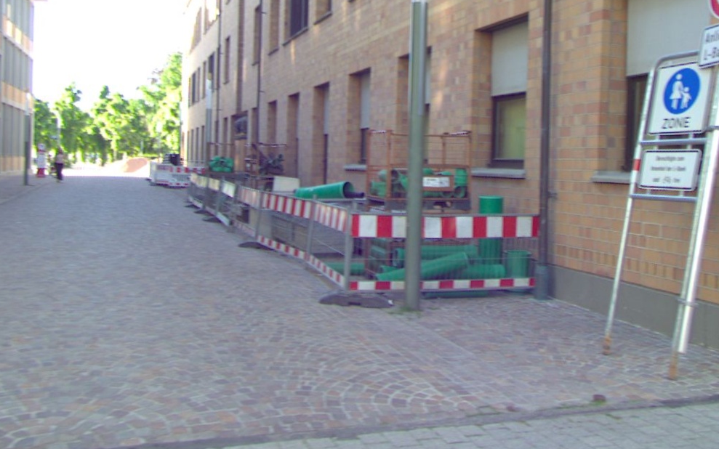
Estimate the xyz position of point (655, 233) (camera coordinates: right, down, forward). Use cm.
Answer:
(296, 8, 749)

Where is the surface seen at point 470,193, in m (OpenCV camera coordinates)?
(1.44, -0.40, 9.60)

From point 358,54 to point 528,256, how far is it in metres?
8.19

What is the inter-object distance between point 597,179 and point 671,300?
63.1 inches

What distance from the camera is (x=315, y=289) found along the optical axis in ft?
28.7

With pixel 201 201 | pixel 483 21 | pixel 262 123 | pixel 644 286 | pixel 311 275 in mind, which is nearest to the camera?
pixel 644 286

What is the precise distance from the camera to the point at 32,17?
169ft

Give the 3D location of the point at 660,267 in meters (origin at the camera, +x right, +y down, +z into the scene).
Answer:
(2.98, 0.40, 7.42)

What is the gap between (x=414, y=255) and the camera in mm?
7988

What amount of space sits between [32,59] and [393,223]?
51270mm

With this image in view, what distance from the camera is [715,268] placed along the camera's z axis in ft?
22.3

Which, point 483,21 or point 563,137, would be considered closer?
point 563,137

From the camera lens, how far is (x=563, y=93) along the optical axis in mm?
8850

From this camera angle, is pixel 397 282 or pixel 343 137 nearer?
pixel 397 282

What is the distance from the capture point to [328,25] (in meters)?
18.2

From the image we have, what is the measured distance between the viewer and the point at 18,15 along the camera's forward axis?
152ft

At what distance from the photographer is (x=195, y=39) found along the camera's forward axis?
48.2 m

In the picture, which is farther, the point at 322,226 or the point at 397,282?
the point at 322,226

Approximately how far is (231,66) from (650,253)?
91.3 feet

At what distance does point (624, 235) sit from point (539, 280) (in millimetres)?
1396

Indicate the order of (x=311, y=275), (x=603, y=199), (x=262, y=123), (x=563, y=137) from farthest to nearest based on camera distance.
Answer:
(x=262, y=123) → (x=311, y=275) → (x=563, y=137) → (x=603, y=199)

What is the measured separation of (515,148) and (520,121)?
401 mm

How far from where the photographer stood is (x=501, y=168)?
399 inches
